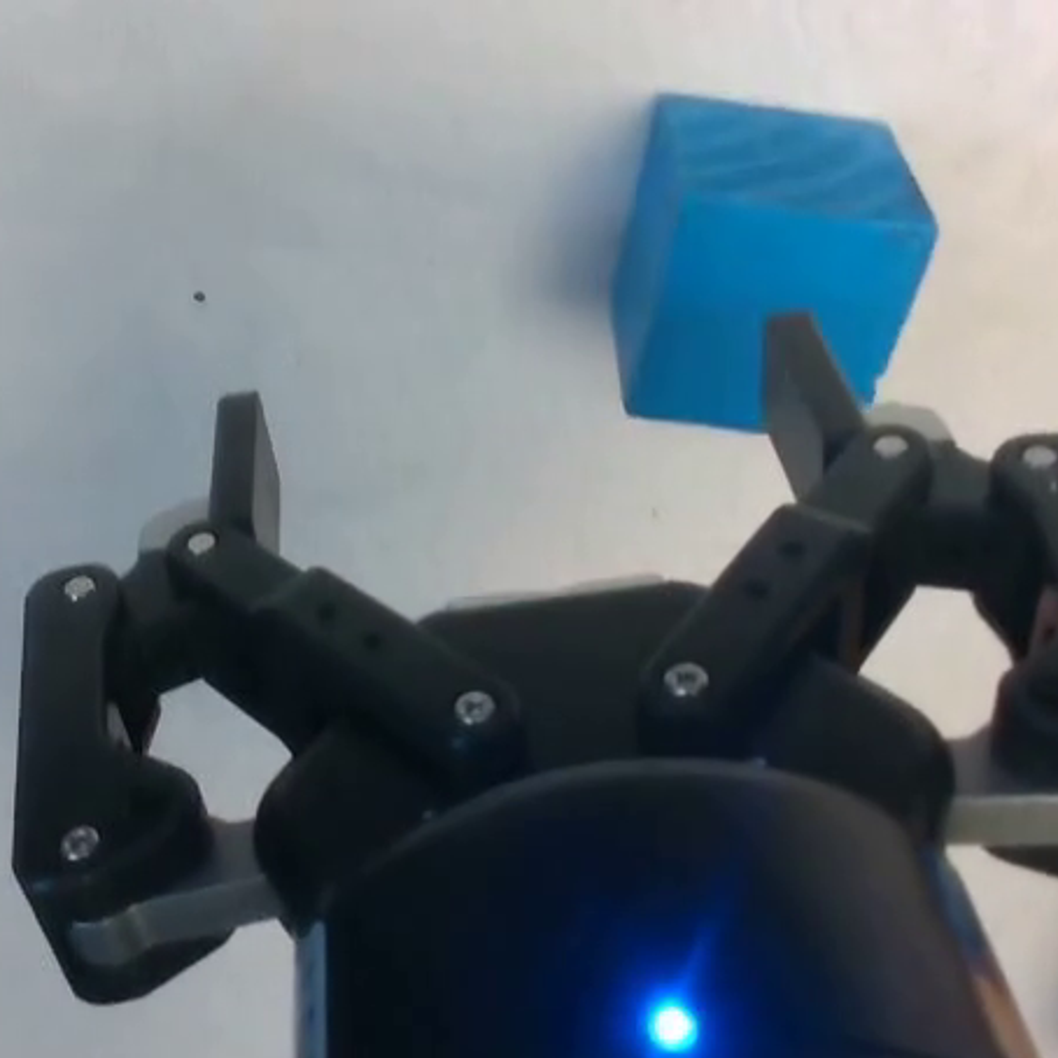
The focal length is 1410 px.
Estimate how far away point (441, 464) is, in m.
0.37
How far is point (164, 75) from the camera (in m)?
0.31
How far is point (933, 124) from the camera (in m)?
0.30
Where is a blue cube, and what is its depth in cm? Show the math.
Position in the image: (770, 259)
Edges: (750, 430), (795, 111)
Size in pixels = sqrt((795 - 750)^2 + (430 - 111)^2) = 322 px
True size ≈ 6.7 cm
Depth = focal length * true size / size in pixels = 1410 * 6.7 / 322 = 29.3 cm
